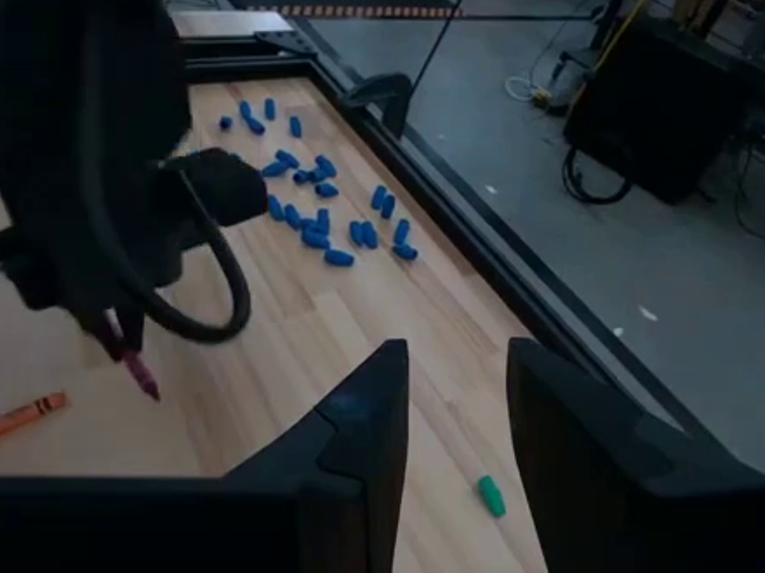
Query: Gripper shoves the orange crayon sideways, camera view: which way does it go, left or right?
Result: left
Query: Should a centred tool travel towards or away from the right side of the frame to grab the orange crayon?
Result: away from
